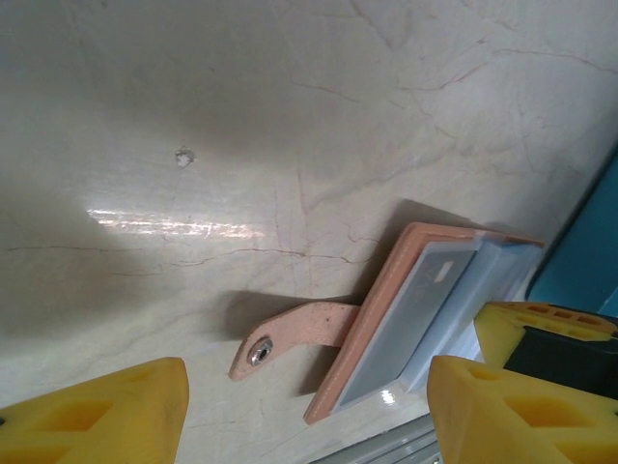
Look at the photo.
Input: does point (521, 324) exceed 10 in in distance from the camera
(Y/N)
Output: N
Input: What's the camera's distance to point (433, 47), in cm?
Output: 11.1 cm
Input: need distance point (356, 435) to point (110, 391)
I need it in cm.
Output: 22.2 cm
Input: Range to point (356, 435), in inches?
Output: 10.0 in
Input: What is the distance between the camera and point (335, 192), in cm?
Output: 12.1 cm
